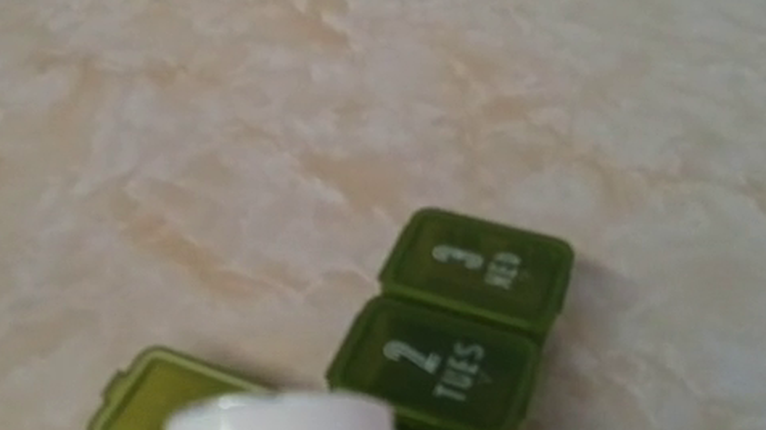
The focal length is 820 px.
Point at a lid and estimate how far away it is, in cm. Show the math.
Position in the image: (480, 268)
Opposite edges: (398, 243), (566, 293)
Span in the image = sqrt((566 - 398)^2 + (293 - 243)^2) = 175 px
True span: about 4.1 cm
Distance from the camera = focal length * true span / span in the image = 820 * 4.1 / 175 = 19.2 cm
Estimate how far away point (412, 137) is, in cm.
25.5
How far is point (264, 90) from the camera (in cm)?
28.4
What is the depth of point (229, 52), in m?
0.304
